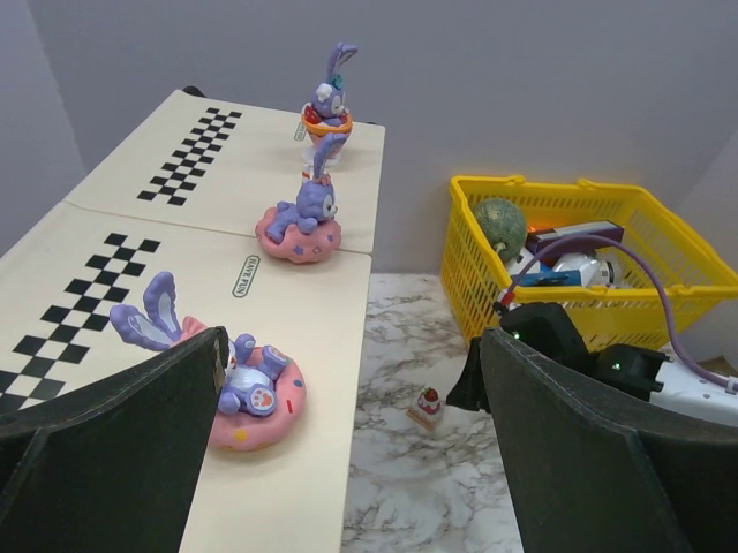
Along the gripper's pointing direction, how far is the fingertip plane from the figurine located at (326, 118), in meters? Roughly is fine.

0.30 meters

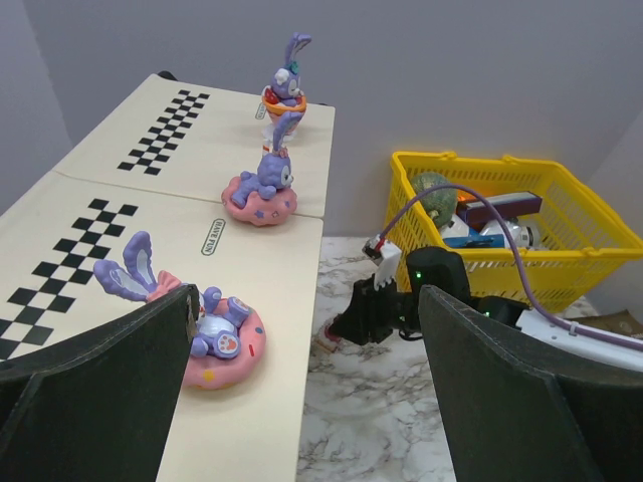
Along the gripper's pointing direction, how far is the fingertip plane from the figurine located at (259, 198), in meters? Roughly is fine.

0.15 meters

